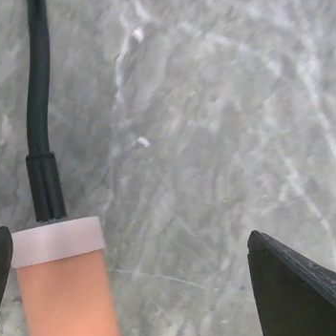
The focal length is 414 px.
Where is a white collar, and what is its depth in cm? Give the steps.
Position in the image: (57, 241)
Opposite edges: (51, 224), (59, 259)
Span in pixels = sqrt((59 - 51)**2 + (259 - 224)**2) = 36 px
Actual span ~ 1.7 cm
Distance = focal length * actual span / span in pixels = 414 * 1.7 / 36 = 19.5 cm
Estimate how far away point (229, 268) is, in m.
0.271
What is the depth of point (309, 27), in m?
0.322
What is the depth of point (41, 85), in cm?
23.6
